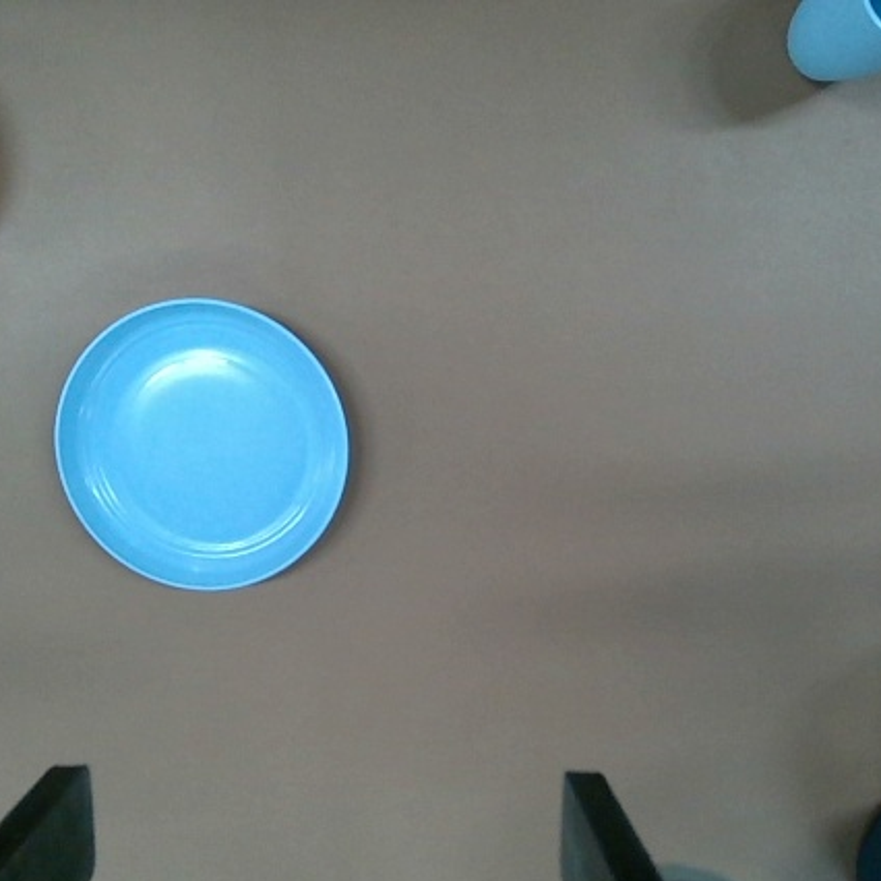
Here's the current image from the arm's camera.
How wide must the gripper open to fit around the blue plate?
Roughly 197 mm.

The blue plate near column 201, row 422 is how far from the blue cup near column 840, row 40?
Roughly 450 mm in a straight line.

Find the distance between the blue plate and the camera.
Around 553 mm.

